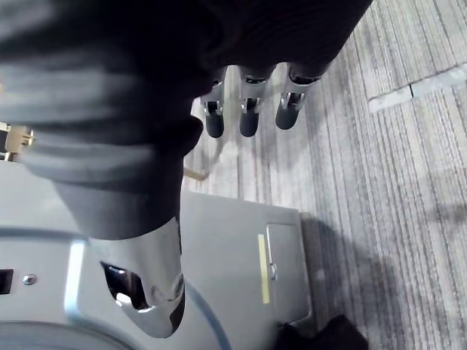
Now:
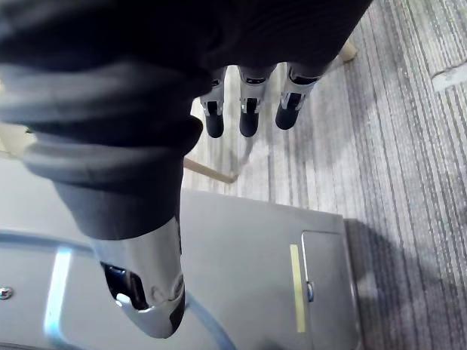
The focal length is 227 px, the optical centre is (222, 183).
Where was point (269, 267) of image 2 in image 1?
[242, 253]
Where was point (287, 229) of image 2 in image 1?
[255, 222]
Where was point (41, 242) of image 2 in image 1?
[58, 236]
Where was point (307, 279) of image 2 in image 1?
[271, 261]
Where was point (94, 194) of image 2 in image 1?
on the gripper
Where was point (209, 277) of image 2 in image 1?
[194, 262]
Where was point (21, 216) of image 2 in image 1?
[39, 213]
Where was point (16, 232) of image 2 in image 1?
[35, 228]
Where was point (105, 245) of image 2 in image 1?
on the gripper
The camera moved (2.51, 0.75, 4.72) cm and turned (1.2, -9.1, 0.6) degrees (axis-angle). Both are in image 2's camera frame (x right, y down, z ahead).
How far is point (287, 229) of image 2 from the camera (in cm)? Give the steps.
Match in image 1: (255, 222)
Lens distortion: small
With the camera's turn undone = (255, 222) rotated by (-1.2, 9.1, -0.6) degrees = (294, 228)
Parallax in x = 294 - 287 = 7 px, too small to triangulate
Estimated depth ≈ 31.3 cm
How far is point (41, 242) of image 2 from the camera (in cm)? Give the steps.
Match in image 1: (58, 236)
Lens distortion: small
With the camera's turn undone = (58, 236) rotated by (-1.2, 9.1, -0.6) degrees = (107, 237)
Parallax in x = 107 - 41 = 66 px
Pixels from centre = 107 - 222 = -115 px
Depth = (focal length · move right - pixels from centre · move ahead) / parallax = (227 · 2.51 - (-115) · 4.72) / 66 = (569.77 - (-542.8)) / 66 = 1112.57 / 66 = 16.9 cm
